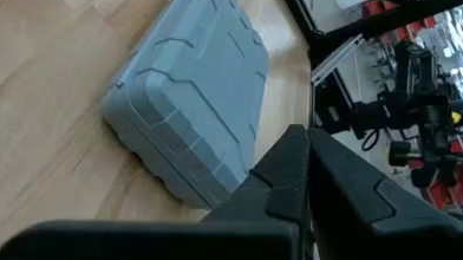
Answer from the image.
fingertip-to-case at (195,90) distance:
166 mm
